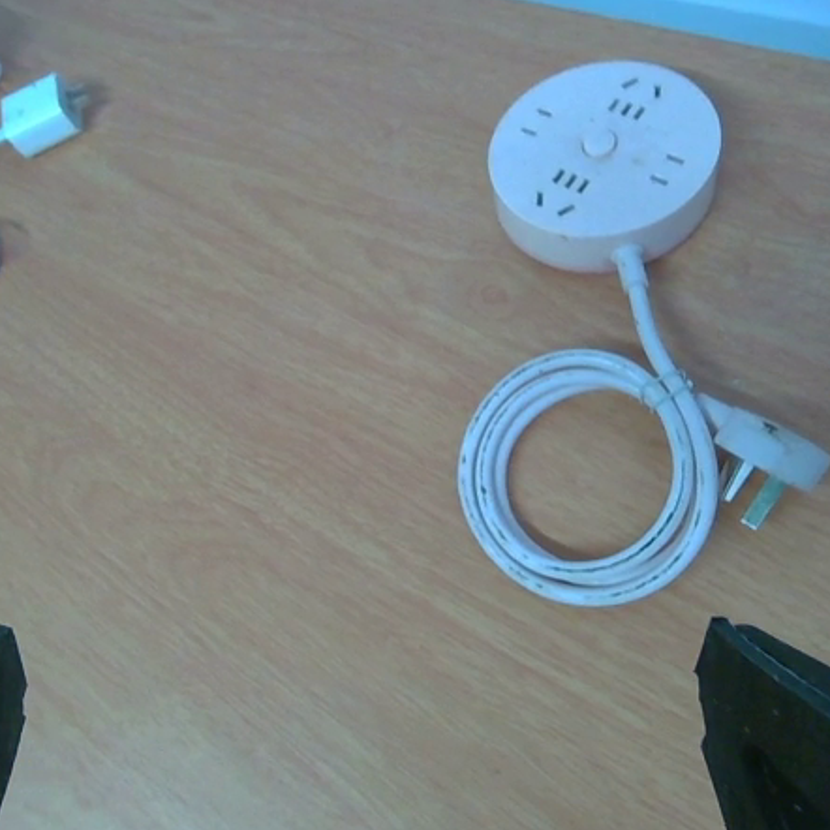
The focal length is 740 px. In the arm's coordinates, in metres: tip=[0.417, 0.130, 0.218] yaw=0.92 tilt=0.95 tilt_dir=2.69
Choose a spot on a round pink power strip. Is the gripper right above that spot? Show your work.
Round pink power strip: at (603, 162)
Spot straight below the gripper: (509, 737)
Gap right in the picture ≈ 0.067 m
Gap up in the picture ≈ 0.229 m
Picture right, in the arm's axes = (cos(yaw), sin(yaw)) = (cos(0.92), sin(0.92)) = (0.606, 0.796)
Picture up, in the arm's axes = (-sin(yaw), cos(yaw)) = (-0.796, 0.606)
Move = gap right × picture right + gap up × picture up = 0.067 × (0.606, 0.796) + 0.229 × (-0.796, 0.606) = (-0.142, 0.192) m
Target = tip + move = (0.417, 0.130) + (-0.142, 0.192) = (0.275, 0.322) m
Length of the move = √((-0.142)² + 0.192²) = 0.239 m
Lined up (within 0.02 m)? 0.239 ≥ 0.02, so no
